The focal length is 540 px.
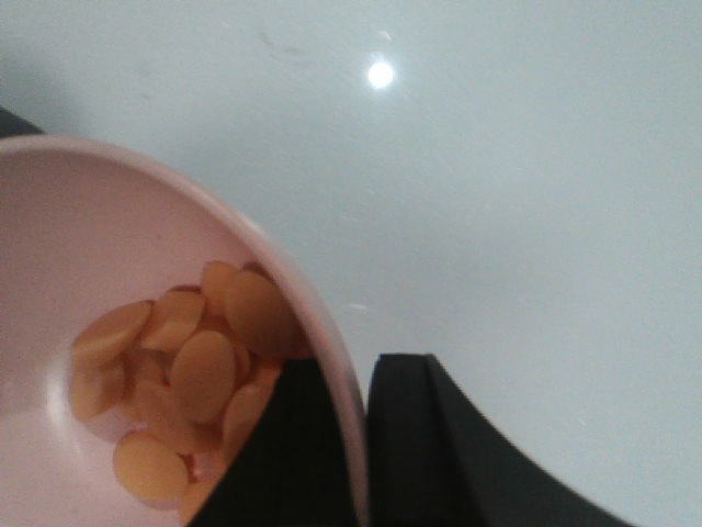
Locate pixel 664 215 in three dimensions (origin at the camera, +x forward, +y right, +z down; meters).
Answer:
(0.250, 0.145, -0.016)

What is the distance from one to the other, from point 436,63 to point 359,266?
0.374 ft

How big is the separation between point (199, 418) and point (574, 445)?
0.177 meters

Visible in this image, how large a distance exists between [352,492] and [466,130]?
0.732 feet

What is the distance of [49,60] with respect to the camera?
0.321 meters

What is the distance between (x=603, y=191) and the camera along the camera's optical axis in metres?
0.257

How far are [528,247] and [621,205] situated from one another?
1.83 inches

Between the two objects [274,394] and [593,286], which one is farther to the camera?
[593,286]

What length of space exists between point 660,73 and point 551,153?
64 millimetres

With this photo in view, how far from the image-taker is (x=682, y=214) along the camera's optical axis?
0.816 feet

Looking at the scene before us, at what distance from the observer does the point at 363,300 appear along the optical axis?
0.263 metres

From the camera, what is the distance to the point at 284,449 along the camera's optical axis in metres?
0.082

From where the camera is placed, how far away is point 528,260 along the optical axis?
10.08 inches

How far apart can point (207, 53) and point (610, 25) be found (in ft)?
0.699

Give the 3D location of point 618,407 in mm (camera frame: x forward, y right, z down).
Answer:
(239, 118, 69)

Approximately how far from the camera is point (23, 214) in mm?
124

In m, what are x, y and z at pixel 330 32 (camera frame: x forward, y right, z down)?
(0.297, -0.010, -0.119)

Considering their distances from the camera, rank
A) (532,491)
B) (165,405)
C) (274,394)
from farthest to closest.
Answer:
(165,405) > (274,394) > (532,491)

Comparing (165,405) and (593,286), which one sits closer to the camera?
(165,405)

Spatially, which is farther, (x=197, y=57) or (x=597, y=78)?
(x=197, y=57)

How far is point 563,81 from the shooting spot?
0.884 feet

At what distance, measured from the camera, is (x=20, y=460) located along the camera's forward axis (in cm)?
14.6

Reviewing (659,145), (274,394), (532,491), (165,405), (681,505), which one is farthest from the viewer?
(659,145)
